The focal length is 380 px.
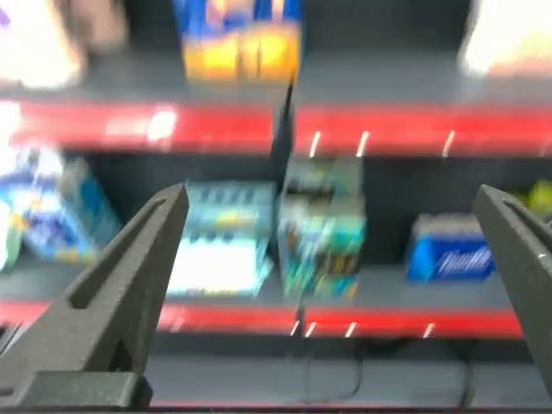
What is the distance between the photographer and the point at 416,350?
0.995 meters

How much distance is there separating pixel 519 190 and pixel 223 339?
845mm

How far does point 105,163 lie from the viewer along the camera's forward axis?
903mm

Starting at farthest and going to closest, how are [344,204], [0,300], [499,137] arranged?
[0,300], [344,204], [499,137]

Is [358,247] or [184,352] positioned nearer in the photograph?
[358,247]

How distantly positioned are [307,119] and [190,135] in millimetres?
130

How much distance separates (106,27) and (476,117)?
51.3 centimetres

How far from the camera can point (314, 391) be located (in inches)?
37.73

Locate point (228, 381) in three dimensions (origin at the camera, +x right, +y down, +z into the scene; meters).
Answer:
(-0.125, 0.462, 1.003)

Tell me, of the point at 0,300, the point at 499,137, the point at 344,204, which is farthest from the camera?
the point at 0,300

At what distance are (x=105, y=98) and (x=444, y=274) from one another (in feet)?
1.941

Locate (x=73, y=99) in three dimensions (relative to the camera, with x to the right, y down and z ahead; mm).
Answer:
(-230, -122, 451)

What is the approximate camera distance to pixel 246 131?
1.356 feet

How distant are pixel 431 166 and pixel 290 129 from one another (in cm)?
48.5

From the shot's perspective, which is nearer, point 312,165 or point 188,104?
point 188,104

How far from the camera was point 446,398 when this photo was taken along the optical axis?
0.907m

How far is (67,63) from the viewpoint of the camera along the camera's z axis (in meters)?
0.479

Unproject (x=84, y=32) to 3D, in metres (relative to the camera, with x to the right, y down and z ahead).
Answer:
(-0.273, -0.249, 0.568)

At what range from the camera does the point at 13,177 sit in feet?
2.596

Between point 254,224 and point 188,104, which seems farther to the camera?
point 254,224

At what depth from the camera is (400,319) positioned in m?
0.653

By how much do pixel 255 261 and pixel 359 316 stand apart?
211 mm

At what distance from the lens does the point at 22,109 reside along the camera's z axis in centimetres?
44.9
